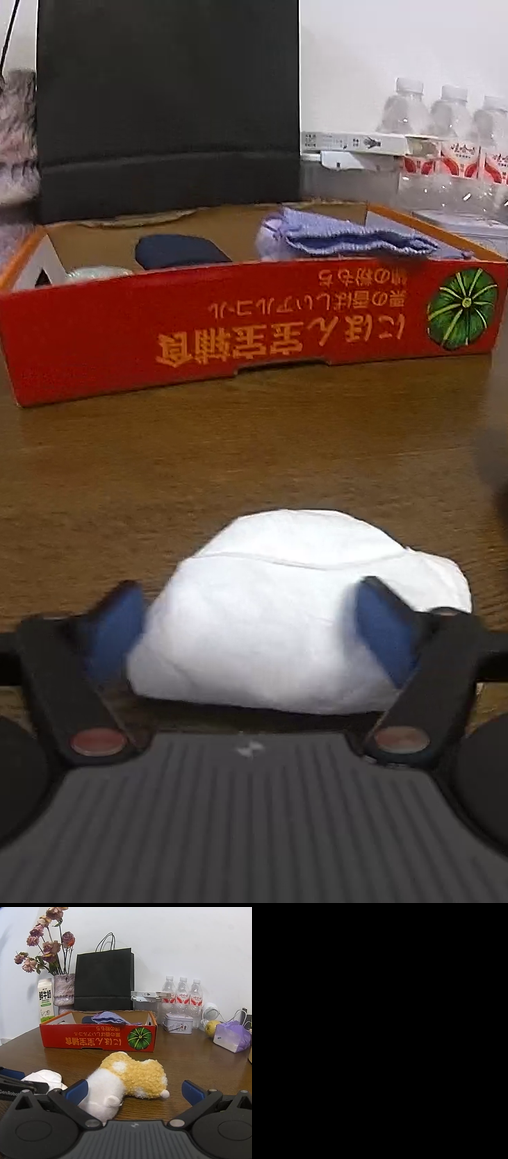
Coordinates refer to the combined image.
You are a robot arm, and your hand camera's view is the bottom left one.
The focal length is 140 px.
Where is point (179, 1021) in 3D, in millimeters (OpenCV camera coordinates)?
(197, -44, 515)

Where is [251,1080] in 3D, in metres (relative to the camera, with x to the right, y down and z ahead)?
(0.275, 0.098, 0.212)

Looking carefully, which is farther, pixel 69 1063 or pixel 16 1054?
pixel 16 1054

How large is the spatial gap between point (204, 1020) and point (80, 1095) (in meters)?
0.61

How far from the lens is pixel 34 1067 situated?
0.28 m

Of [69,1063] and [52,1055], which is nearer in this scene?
[69,1063]

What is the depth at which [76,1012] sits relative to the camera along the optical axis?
57.8cm

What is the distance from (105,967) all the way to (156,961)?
9.26 inches

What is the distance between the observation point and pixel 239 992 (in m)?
0.54

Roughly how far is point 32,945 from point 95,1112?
0.77 metres

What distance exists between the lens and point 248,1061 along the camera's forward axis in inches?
11.74

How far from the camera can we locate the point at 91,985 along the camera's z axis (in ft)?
1.88

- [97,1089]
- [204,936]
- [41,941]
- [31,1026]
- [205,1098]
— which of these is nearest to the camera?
[205,1098]

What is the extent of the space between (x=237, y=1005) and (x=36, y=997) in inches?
44.86

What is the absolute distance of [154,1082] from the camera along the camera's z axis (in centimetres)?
18.2

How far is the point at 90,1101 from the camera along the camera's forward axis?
0.14m

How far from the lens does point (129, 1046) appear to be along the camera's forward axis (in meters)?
0.36
